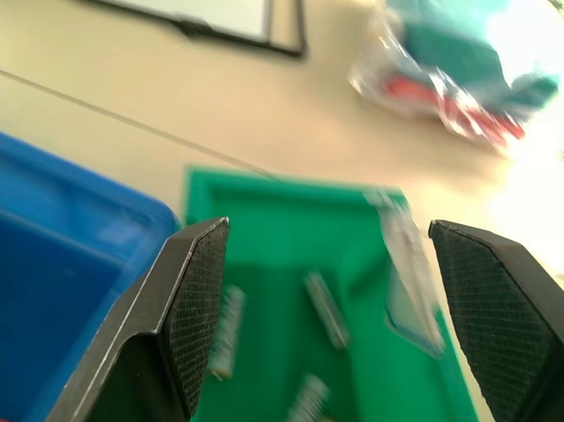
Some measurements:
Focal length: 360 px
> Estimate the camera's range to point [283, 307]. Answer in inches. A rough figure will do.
Point [283, 307] sits about 9 inches away.
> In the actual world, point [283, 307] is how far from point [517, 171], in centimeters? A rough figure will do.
Around 34 centimeters.
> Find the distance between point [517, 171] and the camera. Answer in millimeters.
It's 400 millimeters away.
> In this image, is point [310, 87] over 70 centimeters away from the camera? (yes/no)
No.
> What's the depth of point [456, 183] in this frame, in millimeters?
Approximately 358 millimeters.
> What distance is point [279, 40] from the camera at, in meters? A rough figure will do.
Its depth is about 0.41 meters.
